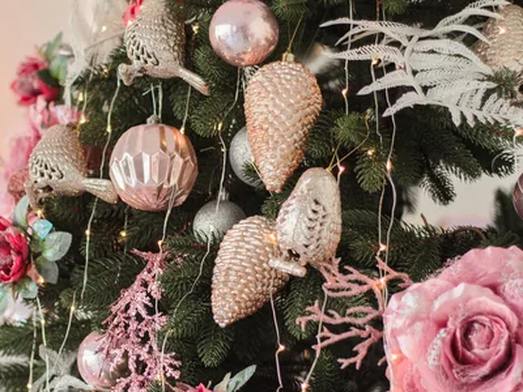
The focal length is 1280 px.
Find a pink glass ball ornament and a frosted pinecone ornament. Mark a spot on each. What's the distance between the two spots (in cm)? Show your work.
Pink glass ball ornament: pixel (153, 167), depth ≈ 118.2 cm
Frosted pinecone ornament: pixel (280, 118), depth ≈ 113.9 cm
Offset across the image ≈ 12.0 cm
Depth offset = 118.2 − 113.9 = 4.3 cm
Straight-line distance = √(offset across the image² + depth offset²) = √(12.0² + 4.3²) = 12.7 cm
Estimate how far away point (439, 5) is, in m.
1.20
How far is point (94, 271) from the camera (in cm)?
126.5
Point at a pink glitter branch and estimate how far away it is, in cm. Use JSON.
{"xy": [139, 344], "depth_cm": 121.7}
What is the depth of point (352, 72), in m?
1.25
